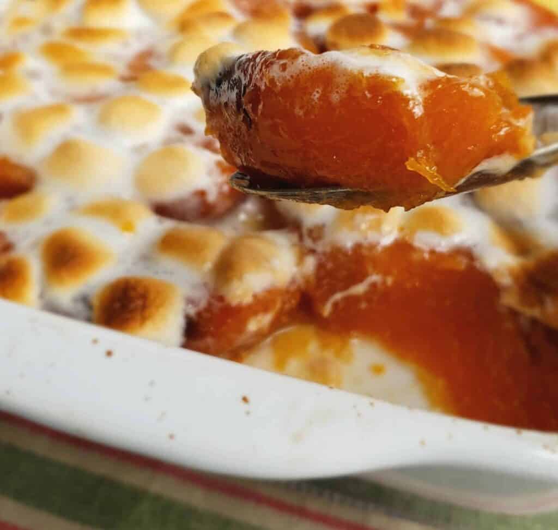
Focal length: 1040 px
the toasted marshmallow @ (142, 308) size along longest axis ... 1.5 cm.
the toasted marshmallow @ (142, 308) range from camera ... 16.8 cm.
